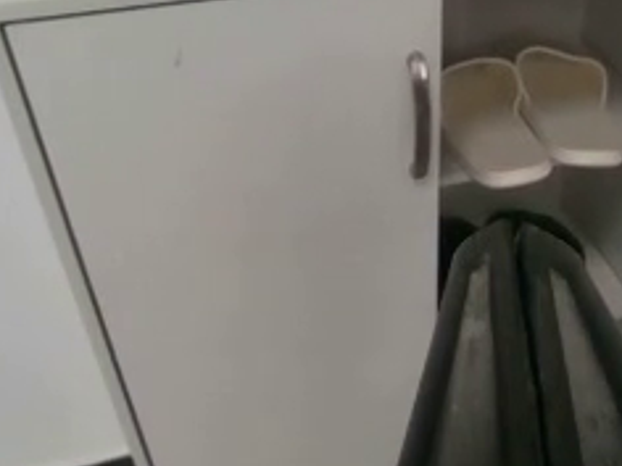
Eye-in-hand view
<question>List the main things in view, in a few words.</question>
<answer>white cabinet door, metal handle, pale slippers, dark gripper fingers</answer>
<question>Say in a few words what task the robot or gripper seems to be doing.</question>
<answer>handling footwear at a shoe cabinet</answer>
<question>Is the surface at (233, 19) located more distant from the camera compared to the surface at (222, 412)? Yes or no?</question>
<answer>No.</answer>
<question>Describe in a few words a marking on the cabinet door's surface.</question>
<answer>a small dark smudge near the top left</answer>
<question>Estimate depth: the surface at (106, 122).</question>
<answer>20.8 inches.</answer>
